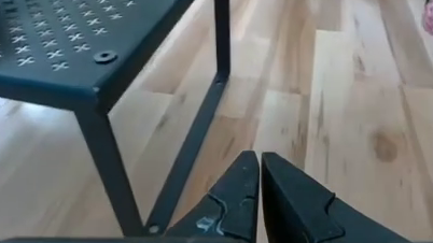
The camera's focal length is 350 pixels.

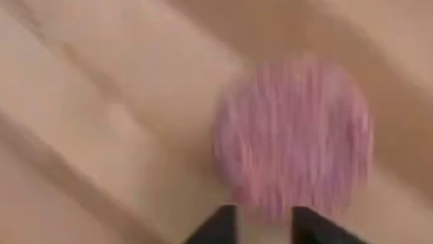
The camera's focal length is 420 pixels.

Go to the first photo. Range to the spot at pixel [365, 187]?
I'd say 26.2 cm.
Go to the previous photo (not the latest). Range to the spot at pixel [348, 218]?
I'd say 6.4 cm.
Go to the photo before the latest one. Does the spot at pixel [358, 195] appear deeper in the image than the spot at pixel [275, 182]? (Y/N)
Y
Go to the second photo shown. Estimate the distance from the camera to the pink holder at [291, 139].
The depth is 14.8 cm.
